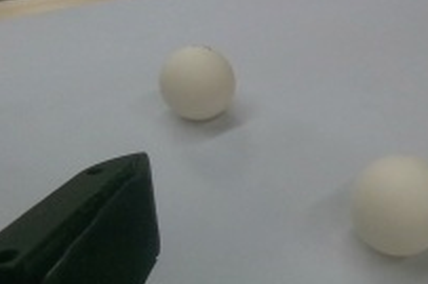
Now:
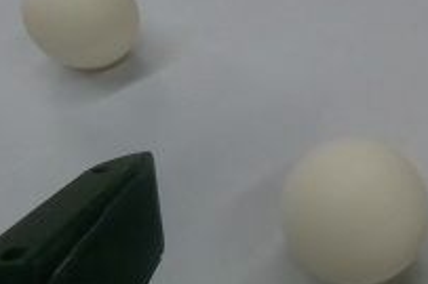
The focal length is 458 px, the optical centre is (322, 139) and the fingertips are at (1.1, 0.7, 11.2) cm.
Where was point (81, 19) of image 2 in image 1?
[200, 83]
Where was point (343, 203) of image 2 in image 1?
[394, 190]
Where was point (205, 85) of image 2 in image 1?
[282, 132]
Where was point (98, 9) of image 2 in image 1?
[208, 78]
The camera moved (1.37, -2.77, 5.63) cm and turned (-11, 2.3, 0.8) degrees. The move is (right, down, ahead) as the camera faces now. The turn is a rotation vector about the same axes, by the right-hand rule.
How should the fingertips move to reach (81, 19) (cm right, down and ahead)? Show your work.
Same point in image 1: (200, 83)
Lens distortion: small
With the camera's turn undone = (200, 83) rotated by (11, -2.3, -0.8) degrees = (173, -9)
Shift in x = 173 - 81 = 92 px
Pixels from centre = 173 - 322 = -149 px
Depth = (focal length · move right - pixels from centre · move ahead) / shift = (458 · 1.37 - (-149) · 5.63) / 92 = (627.46 - (-838.87)) / 92 = 1466.33 / 92 = 15.9 cm
Right of the camera = (x - centre x) · depth / focal length = (81 - 322) · 15.9 / 458 = -8.4 cm
Down from the camera = (y - centre y) · depth / focal length = (19 - 139) · 15.9 / 458 = -4.2 cm
Offset = (right, down, depth) - fingertips = (-8.4, -4.2, 15.9) - (1.1, 0.7, 11.2) = (-9.5, -4.9, 4.7) cm
Between the fingers? no
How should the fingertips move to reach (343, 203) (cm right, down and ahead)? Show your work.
Same point in image 1: (394, 190)
Lens distortion: small
With the camera's turn undone = (394, 190) rotated by (11, -2.3, -0.8) degrees = (375, 101)
Shift in y = 101 - 203 = -102 px
Pixels from centre = 101 - 139 = -38 px
Depth = (focal length · move down - pixels from centre · move ahead) / shift = (458 · (-2.77) - (-38) · 5.63) / (-102) = (-1268.66 - (-213.94)) / (-102) = -1054.72 / (-102) = 10.3 cm
Right of the camera = (x - centre x) · depth / focal length = (343 - 322) · 10.3 / 458 = 0.5 cm
Down from the camera = (y - centre y) · depth / focal length = (203 - 139) · 10.3 / 458 = 1.4 cm
Offset = (right, down, depth) - fingertips = (0.5, 1.4, 10.3) - (1.1, 0.7, 11.2) = (-0.6, 0.7, -0.9) cm
Between the fingers? yes
